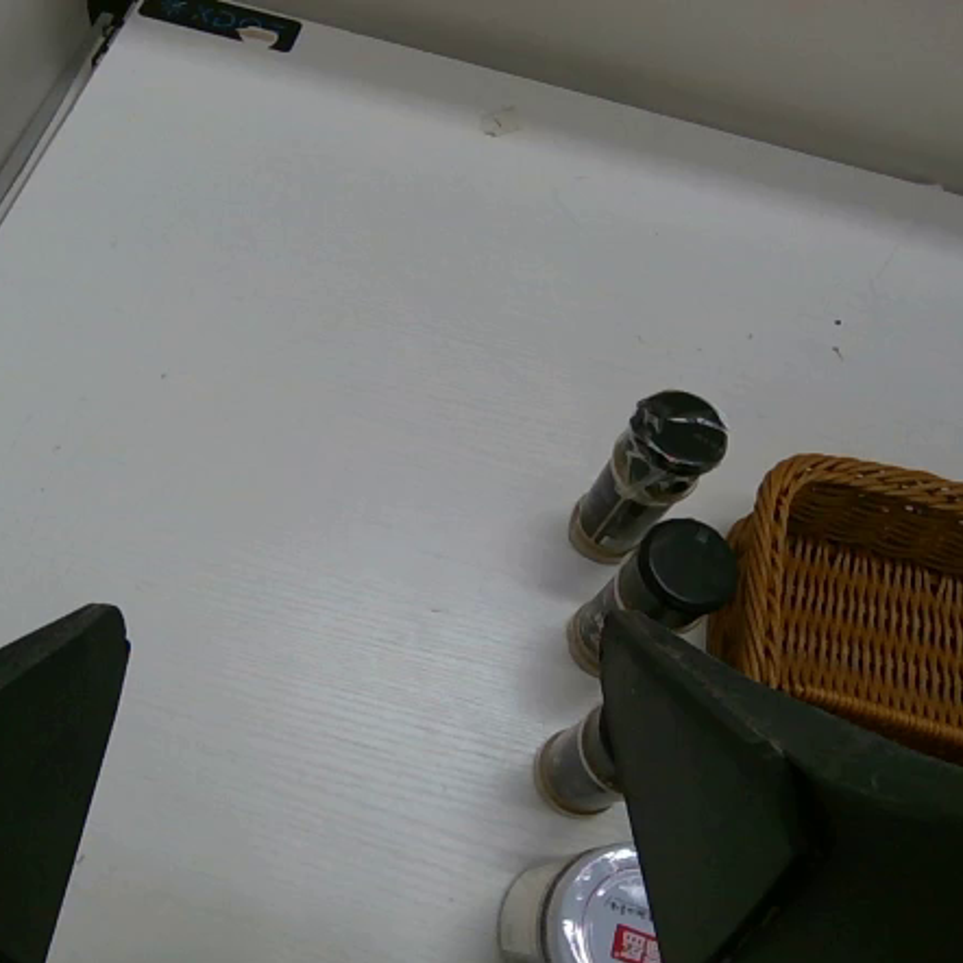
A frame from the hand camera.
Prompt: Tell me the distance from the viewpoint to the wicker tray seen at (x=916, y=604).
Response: 44.4 cm.

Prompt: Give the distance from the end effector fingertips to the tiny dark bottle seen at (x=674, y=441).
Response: 24.6 cm.

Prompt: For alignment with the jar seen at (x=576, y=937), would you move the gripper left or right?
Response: Right.

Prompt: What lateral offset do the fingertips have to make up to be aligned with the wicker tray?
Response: 28.0 cm to the right.

